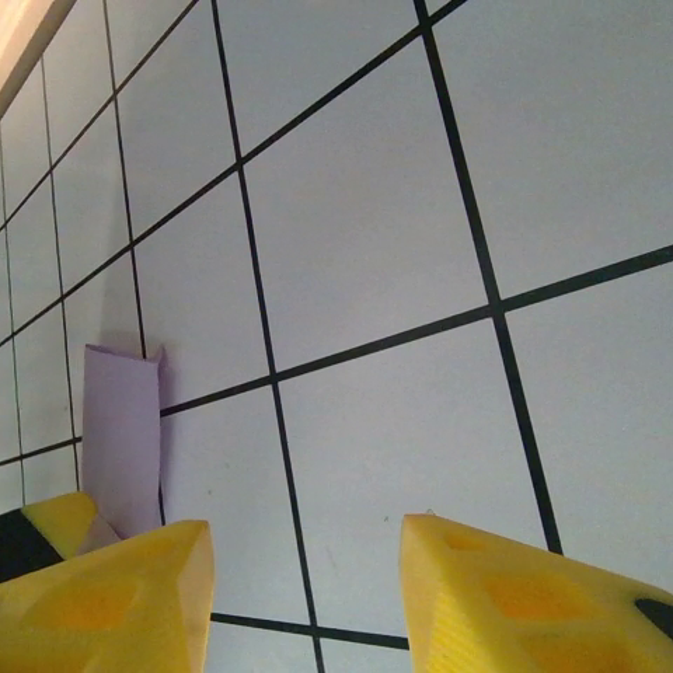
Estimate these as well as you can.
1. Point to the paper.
(121, 421)
